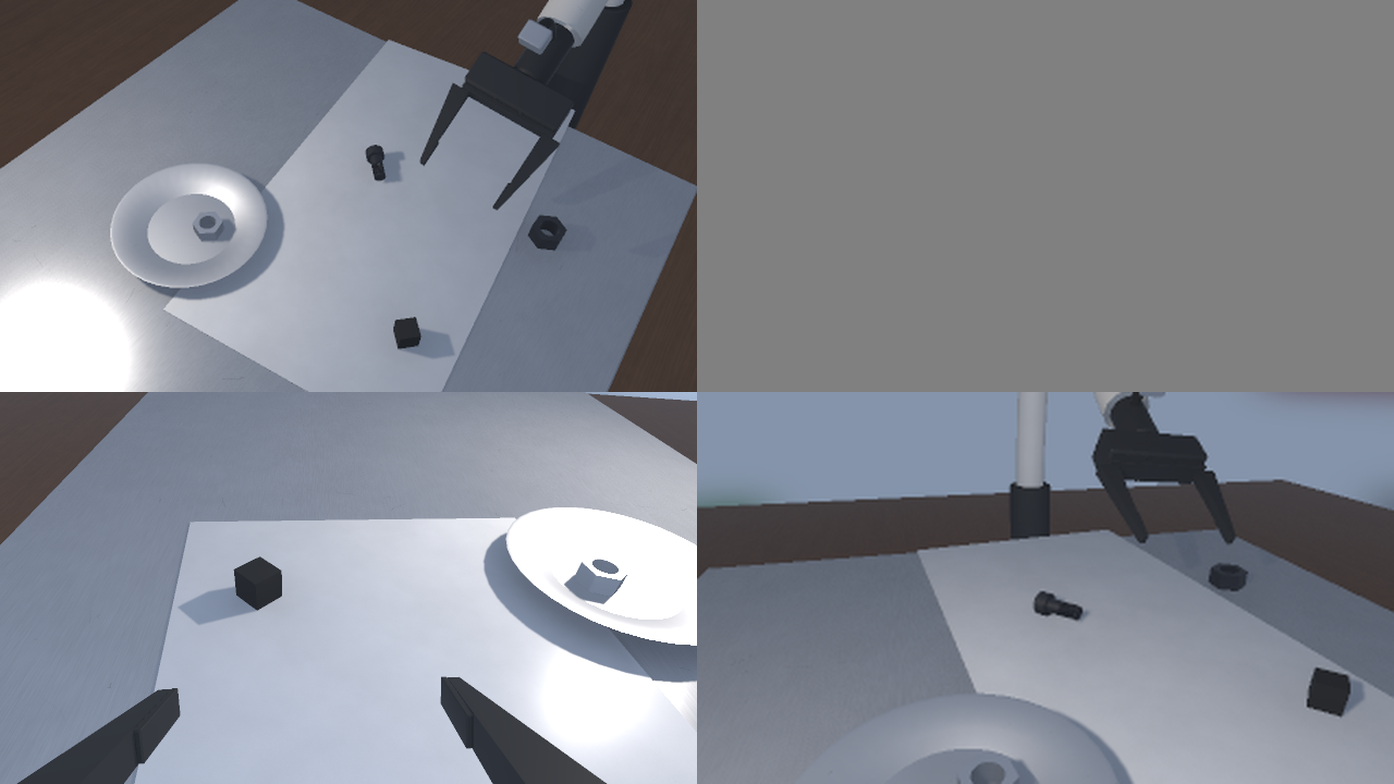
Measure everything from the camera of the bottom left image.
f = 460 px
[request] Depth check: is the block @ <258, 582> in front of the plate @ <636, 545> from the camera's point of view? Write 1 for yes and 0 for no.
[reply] 1
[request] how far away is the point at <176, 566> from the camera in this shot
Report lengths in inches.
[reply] about 14.4in
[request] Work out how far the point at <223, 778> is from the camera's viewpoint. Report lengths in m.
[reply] about 0.231m
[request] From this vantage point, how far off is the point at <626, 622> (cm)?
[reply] about 33.4cm
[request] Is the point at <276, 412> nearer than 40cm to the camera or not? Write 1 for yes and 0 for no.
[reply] 0
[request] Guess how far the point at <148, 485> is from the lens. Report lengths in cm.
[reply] about 46.5cm
